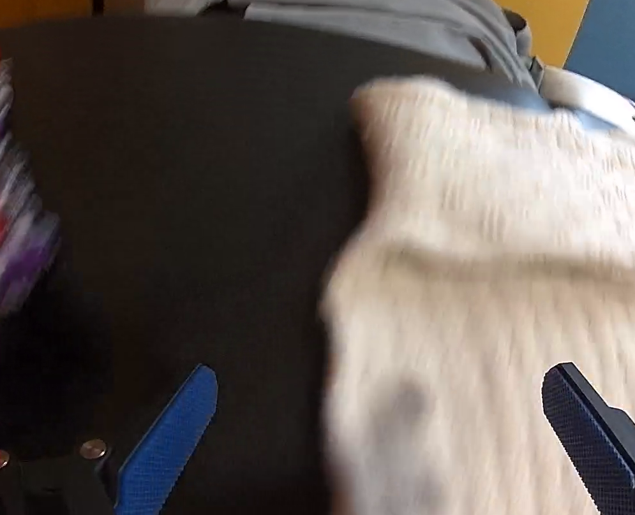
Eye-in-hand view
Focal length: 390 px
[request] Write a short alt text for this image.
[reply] A blurry view past two blue gripper fingers of a cream knitted item on a dark tabletop.
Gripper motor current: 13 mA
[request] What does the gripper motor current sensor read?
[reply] The gripper motor current reads 13 mA.
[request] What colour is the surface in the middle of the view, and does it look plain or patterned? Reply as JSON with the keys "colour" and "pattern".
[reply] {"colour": "black", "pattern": "plain"}
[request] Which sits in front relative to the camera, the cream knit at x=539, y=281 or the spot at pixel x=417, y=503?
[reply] the spot at pixel x=417, y=503
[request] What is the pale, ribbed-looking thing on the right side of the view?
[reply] It is a cream knitted fabric item, possibly a sweater, with a fold across it.
